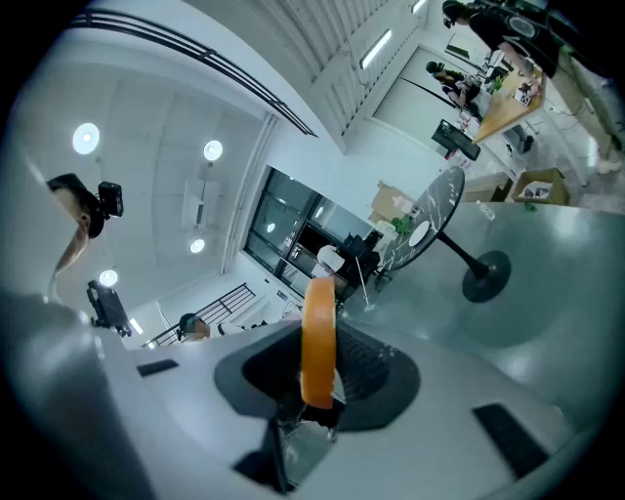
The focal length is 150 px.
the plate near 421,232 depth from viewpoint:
565 millimeters
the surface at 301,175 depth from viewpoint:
3496 millimeters
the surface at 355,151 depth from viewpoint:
2842 millimeters
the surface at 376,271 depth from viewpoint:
2489 millimeters
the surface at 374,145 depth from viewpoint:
2650 millimeters
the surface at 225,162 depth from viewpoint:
3361 millimeters
